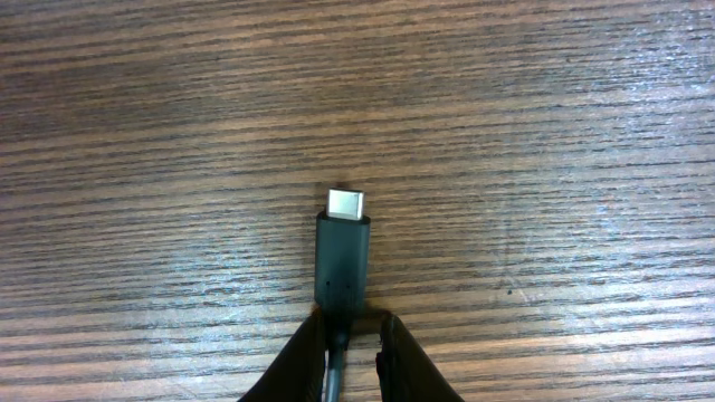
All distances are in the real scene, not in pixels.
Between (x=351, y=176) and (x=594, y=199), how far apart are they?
5.5 cm

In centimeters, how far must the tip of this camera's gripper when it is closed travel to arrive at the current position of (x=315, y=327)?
1.5

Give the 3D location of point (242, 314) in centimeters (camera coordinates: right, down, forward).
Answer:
(-2.9, 3.0, 9.4)

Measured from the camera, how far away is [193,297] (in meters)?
0.09

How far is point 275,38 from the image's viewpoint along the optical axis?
73 mm

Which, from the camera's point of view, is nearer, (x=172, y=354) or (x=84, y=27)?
(x=84, y=27)

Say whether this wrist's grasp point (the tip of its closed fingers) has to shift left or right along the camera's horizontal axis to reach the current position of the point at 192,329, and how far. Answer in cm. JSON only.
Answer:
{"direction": "left", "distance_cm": 4.3}

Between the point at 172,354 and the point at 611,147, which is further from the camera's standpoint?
the point at 172,354

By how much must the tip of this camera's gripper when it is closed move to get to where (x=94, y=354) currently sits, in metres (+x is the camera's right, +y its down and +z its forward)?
(-0.072, 0.008, 0.005)

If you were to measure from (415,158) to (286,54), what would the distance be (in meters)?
0.04

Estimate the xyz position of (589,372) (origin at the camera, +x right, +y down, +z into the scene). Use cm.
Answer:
(6.3, 4.6, 9.6)

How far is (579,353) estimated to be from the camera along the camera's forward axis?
0.310 feet

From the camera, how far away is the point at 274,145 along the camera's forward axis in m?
0.08

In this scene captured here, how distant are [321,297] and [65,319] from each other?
0.229 feet

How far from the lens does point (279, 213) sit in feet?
0.28

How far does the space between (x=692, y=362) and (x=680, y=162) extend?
0.06 meters

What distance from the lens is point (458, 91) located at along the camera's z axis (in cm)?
7.5

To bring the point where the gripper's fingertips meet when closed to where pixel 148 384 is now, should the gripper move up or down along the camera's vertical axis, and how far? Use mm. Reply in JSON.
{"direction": "down", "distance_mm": 18}

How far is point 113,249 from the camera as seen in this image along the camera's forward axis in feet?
0.29

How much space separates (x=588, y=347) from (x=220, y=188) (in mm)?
101

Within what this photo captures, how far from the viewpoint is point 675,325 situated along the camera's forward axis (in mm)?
91

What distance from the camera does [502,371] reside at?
0.10m

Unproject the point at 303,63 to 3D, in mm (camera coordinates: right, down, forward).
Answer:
(-10, -28, 75)

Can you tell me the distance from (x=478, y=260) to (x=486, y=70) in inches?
1.70
